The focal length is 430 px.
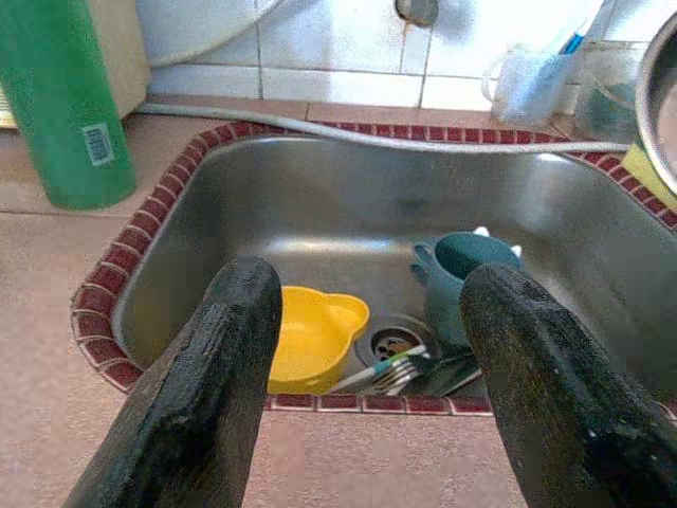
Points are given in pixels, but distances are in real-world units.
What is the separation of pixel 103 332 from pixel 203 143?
0.776ft

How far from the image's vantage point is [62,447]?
162 millimetres

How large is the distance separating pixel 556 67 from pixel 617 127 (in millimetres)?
85

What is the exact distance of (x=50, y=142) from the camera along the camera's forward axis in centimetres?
26.5

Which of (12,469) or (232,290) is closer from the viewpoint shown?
(232,290)

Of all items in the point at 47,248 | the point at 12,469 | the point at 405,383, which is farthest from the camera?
the point at 405,383

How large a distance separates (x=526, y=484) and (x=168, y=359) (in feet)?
0.211

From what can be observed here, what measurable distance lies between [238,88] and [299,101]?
7.2 cm

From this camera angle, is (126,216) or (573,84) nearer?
(126,216)

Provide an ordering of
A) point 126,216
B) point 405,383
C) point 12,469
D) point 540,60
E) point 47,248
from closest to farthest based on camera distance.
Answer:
point 12,469
point 47,248
point 126,216
point 405,383
point 540,60

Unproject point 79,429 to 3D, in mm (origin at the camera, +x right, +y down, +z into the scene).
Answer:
(-105, 71, 168)

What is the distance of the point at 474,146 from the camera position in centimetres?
43.6

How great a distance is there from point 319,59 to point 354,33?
4.7 centimetres

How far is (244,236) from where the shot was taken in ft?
1.498

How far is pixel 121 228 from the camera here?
28.2 cm

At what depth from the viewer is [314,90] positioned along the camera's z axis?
495mm

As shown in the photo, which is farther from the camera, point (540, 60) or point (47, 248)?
point (540, 60)

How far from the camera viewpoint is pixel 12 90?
0.249 m

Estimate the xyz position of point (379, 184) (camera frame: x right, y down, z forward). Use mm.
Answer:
(40, -73, 467)

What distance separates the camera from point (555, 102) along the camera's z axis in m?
0.455

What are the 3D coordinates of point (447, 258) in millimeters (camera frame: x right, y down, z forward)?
(103, 7, 416)

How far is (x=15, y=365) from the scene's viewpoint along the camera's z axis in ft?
0.622

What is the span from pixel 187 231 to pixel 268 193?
0.129 meters
